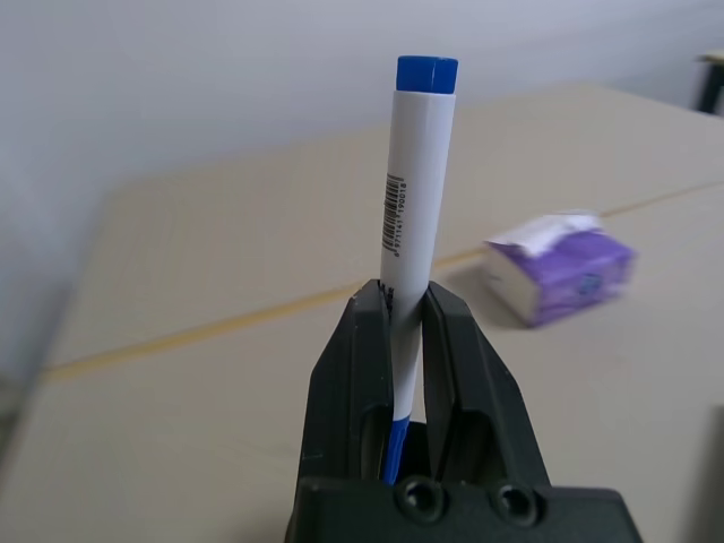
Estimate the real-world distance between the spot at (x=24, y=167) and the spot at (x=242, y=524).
37.0 inches
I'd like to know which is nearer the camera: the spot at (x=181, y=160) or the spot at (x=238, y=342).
The spot at (x=238, y=342)
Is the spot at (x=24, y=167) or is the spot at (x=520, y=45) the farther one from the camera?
The spot at (x=520, y=45)
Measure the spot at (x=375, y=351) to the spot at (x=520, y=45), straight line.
49.2 inches
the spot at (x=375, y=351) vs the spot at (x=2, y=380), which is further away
The spot at (x=2, y=380)
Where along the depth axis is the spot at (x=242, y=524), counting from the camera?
13.2 inches
